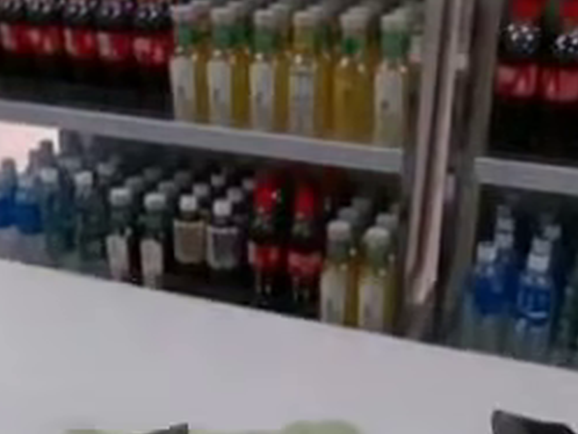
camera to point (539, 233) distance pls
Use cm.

approximately 129.3cm

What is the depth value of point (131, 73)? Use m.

approximately 1.368m

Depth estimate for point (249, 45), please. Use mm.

approximately 1309mm

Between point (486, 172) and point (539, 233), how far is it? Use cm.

approximately 21.3cm

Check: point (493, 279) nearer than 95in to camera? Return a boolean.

true

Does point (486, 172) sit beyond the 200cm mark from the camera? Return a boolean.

false

